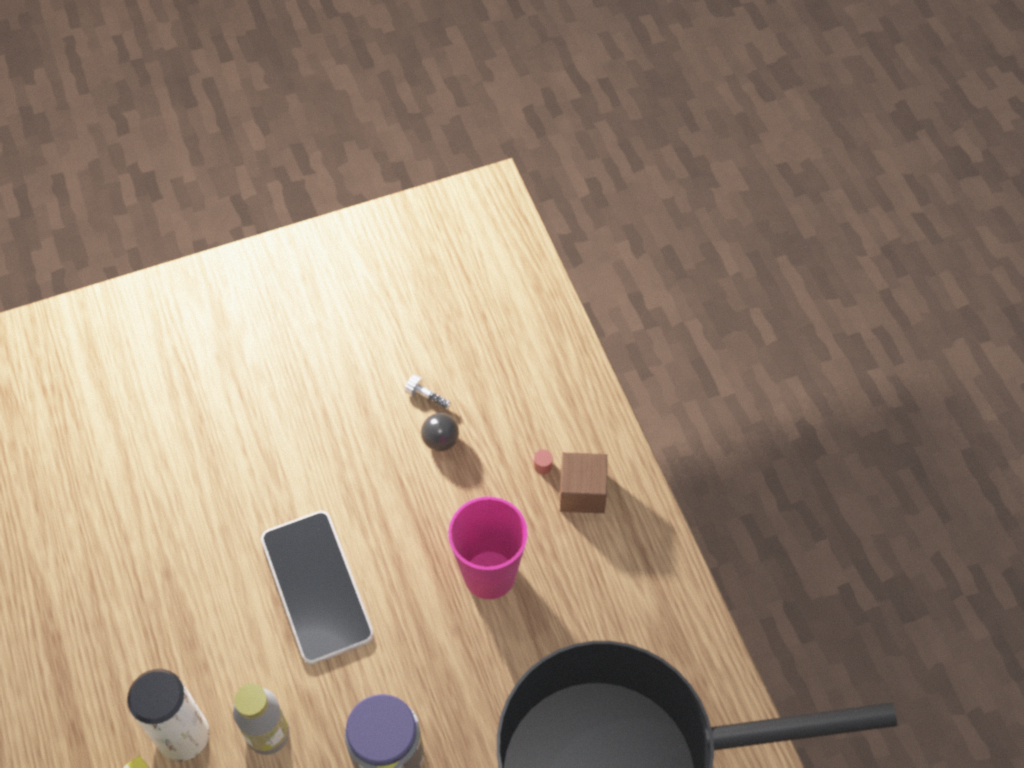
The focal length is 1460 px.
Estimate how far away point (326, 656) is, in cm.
149.7
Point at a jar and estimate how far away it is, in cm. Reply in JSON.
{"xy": [384, 734], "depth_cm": 136.6}
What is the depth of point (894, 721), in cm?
132.7
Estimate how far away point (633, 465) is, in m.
1.612
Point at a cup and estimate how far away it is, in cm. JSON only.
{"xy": [488, 545], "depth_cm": 154.6}
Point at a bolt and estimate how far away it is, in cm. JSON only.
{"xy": [418, 388], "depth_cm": 164.2}
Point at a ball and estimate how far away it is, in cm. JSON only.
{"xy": [440, 432], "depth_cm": 158.7}
